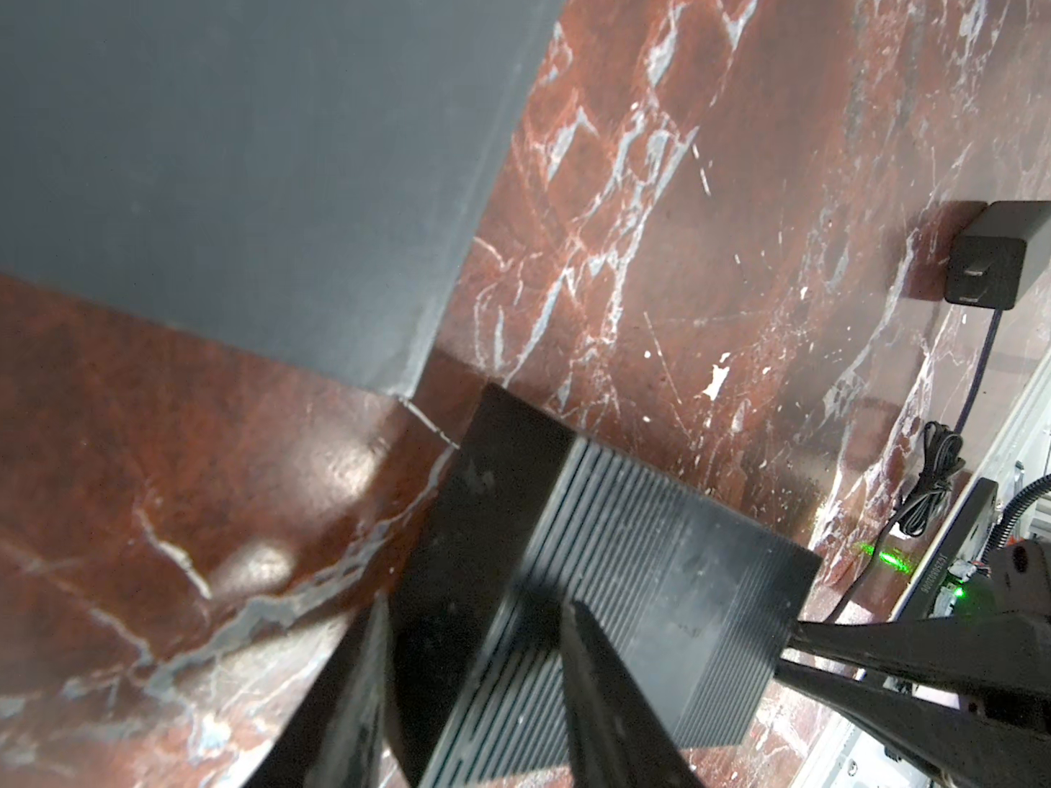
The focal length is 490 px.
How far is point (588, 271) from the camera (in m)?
0.116
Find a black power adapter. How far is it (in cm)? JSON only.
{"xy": [1001, 249], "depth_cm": 22.7}
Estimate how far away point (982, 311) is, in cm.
29.6
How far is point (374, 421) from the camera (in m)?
0.094
